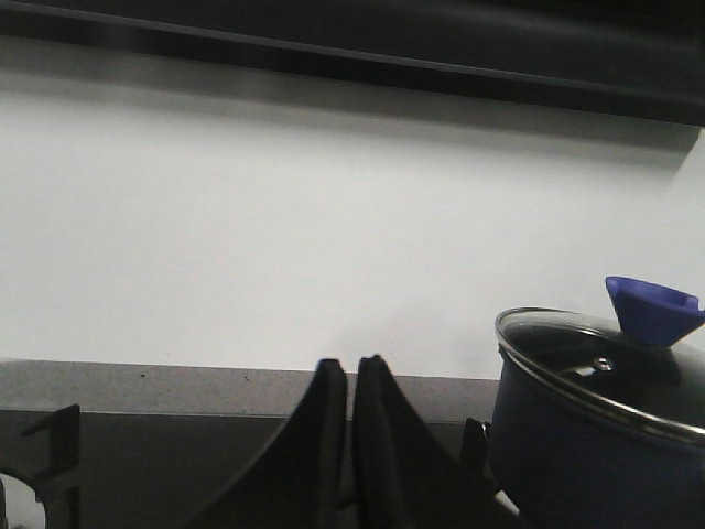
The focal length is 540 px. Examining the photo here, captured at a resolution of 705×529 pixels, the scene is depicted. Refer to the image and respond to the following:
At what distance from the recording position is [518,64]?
1.585 feet

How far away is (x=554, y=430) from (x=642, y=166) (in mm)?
393

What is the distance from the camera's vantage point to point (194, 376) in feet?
1.837

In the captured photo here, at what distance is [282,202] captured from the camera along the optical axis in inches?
21.21

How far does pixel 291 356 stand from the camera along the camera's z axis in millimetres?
586

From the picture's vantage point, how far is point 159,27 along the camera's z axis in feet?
1.361

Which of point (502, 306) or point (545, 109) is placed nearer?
point (545, 109)

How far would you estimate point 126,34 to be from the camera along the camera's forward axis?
1.361 ft

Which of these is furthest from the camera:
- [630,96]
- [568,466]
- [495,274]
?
[495,274]

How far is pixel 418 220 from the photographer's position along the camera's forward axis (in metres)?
0.564

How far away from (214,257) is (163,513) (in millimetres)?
238

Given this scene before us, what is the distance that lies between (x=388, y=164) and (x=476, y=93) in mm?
112

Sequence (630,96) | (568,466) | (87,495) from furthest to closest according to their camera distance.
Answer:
1. (630,96)
2. (87,495)
3. (568,466)

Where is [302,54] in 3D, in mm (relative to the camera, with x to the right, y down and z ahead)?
(-41, -151, 438)

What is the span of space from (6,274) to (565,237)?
1.852ft

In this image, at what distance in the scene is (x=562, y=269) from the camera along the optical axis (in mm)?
599

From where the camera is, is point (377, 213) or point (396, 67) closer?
point (396, 67)

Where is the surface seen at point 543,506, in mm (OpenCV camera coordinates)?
(107, 148, 308)

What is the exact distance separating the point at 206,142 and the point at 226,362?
0.230 meters

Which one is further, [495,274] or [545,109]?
[495,274]

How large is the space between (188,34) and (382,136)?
20.2cm

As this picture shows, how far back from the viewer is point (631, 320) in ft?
1.054

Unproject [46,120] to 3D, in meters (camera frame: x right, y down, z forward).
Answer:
(-0.273, -0.109, 0.489)
